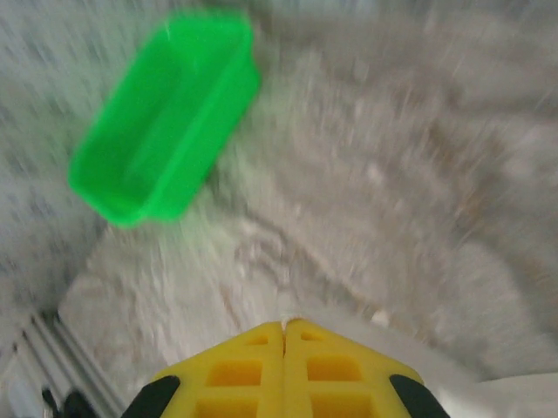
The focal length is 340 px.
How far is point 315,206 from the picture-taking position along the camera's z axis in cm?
46.4

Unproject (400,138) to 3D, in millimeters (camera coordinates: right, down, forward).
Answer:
(157, -93, 443)

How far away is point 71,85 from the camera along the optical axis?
1.901ft

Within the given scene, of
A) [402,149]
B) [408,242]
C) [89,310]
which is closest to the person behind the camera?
[408,242]

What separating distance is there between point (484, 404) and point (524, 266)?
13.7 centimetres

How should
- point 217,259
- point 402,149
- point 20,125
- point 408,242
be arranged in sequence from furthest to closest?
point 20,125
point 217,259
point 402,149
point 408,242

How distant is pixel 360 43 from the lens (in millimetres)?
530

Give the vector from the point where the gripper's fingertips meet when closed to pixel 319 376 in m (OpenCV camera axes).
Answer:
(0.007, 0.000, -0.021)

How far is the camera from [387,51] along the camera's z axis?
50.0 cm

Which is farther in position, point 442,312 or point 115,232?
point 115,232

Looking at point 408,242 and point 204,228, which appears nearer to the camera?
point 408,242

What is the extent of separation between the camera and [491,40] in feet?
1.419

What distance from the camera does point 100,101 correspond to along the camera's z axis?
0.625 metres

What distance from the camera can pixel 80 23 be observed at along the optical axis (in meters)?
0.558

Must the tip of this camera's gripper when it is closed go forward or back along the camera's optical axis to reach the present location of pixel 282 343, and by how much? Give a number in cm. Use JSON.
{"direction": "back", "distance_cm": 1.7}

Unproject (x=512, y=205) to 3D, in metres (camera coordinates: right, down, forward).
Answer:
(0.245, -0.004, 0.357)

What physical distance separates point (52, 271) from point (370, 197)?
627mm

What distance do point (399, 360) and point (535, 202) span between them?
0.216 meters

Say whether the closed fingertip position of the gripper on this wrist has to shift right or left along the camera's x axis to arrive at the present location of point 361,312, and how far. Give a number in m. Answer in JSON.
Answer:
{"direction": "right", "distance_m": 0.091}

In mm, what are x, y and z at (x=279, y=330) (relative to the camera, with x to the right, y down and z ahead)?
(0, 30, 84)

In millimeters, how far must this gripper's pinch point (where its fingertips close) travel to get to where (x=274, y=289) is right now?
361

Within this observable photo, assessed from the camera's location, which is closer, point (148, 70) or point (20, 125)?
point (20, 125)

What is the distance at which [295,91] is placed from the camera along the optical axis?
55.7 centimetres

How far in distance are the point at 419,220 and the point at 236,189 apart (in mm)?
276

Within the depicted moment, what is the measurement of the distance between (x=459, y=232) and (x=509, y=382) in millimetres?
147

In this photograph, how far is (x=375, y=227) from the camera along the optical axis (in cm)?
41.5

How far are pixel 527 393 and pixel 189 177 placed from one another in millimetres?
480
